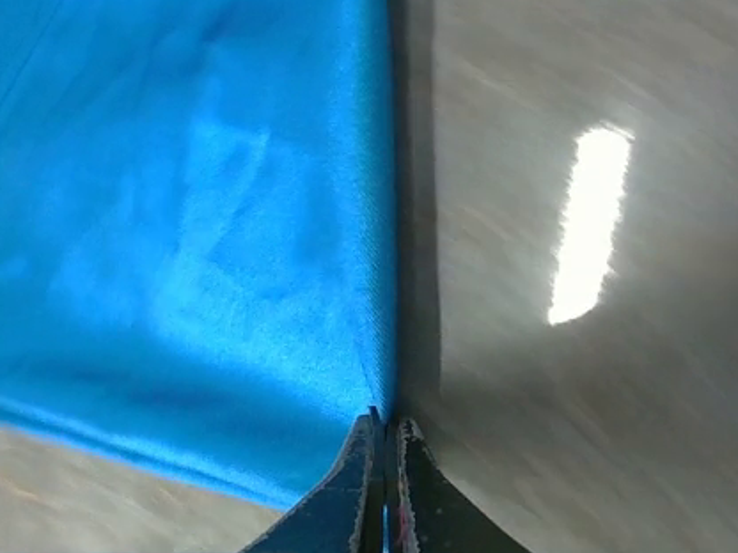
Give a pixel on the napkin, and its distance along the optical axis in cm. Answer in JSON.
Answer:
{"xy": [135, 211], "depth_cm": 18.7}

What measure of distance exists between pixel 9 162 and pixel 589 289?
17.5 cm

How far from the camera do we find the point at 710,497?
0.377 ft

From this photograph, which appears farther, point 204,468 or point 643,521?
point 204,468

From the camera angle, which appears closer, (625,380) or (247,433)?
(625,380)

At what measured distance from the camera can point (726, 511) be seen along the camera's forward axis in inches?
4.47

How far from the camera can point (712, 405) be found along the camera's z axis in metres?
0.11

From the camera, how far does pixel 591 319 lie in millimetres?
121

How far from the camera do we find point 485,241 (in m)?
0.13

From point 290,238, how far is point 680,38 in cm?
8.8

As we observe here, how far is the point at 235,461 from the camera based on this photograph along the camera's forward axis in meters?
0.17

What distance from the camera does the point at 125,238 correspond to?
0.19 m

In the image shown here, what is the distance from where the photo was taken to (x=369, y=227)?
14.5 cm

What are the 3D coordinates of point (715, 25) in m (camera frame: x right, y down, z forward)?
(0.051, -0.037, 0.102)

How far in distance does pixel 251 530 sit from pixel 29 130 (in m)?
0.13

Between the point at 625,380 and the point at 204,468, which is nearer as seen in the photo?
the point at 625,380

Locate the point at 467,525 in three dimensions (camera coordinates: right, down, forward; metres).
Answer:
(0.012, 0.032, 0.085)

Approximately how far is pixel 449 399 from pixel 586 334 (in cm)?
3.3
